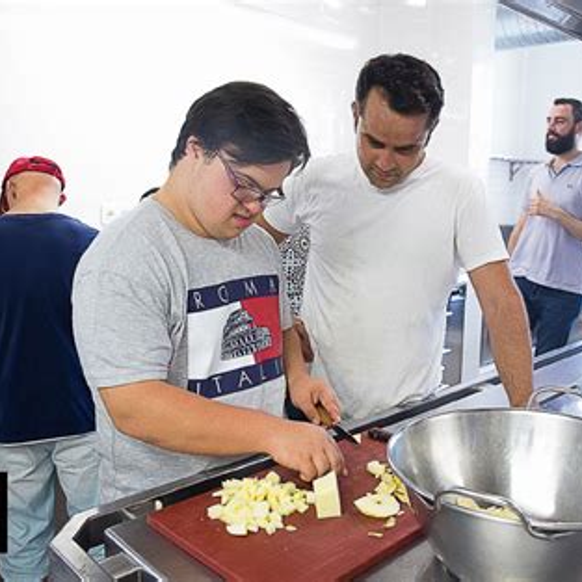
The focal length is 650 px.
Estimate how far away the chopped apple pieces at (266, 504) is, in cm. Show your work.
Edge pixels: (206, 515), (312, 493)
True span ~ 14.3 cm
Span in the image = sqrt((312 - 206)**2 + (515 - 493)**2) = 108 px
Depth = focal length * true span / span in the image = 650 * 14.3 / 108 = 86.1 cm
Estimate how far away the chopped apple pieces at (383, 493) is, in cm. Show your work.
Edge pixels: (373, 460), (393, 526)
True span ~ 9.4 cm
Span in the image = sqrt((393 - 373)**2 + (526 - 460)**2) = 69 px
Depth = focal length * true span / span in the image = 650 * 9.4 / 69 = 88.6 cm
